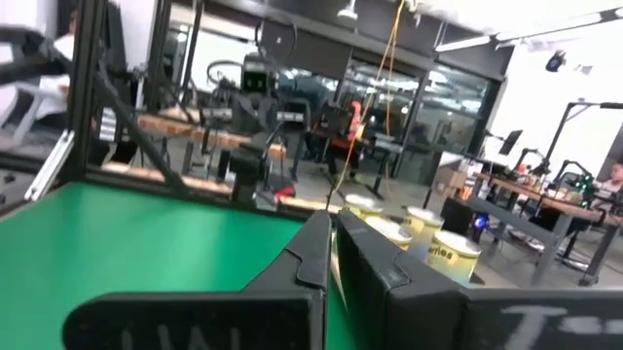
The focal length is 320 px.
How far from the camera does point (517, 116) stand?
14.851 ft

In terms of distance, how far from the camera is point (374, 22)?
4312mm

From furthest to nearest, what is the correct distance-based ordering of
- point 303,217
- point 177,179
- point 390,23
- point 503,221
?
1. point 390,23
2. point 503,221
3. point 303,217
4. point 177,179

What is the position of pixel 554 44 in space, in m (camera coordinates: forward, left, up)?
(4.309, -3.381, 1.787)

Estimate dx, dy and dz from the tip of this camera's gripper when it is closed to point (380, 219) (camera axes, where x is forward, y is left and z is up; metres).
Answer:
(0.403, -0.104, -0.055)

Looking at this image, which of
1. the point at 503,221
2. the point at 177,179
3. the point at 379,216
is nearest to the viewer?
the point at 379,216

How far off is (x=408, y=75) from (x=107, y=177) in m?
4.63

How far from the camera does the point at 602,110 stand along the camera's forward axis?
328.1cm

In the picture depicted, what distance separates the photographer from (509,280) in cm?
290.3

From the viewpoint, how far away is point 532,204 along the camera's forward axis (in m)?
3.34

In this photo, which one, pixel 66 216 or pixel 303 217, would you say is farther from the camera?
pixel 303 217

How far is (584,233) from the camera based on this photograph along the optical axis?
10.611ft

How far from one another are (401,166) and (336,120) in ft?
4.69

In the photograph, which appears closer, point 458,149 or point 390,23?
point 390,23

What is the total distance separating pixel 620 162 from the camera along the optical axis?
3.15 m

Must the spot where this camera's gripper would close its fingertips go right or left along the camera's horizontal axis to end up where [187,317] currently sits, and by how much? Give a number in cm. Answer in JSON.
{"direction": "left", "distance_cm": 2.4}

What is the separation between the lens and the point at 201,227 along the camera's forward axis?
24.58 inches

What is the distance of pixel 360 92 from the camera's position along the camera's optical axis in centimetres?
461.2

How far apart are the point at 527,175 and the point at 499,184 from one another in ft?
1.07

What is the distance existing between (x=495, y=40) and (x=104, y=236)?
556.8 cm

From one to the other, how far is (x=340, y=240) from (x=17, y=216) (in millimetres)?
628

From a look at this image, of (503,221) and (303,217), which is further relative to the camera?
(503,221)

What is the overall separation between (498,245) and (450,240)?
13.001ft

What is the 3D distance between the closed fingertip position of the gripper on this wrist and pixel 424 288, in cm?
5.2

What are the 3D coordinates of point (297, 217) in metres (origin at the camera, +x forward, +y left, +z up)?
(0.775, 0.029, -0.106)

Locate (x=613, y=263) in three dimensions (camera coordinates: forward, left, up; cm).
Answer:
(366.4, -356.3, -105.7)

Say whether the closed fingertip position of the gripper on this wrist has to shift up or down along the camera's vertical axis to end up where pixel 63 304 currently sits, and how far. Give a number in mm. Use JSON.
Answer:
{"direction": "down", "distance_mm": 131}
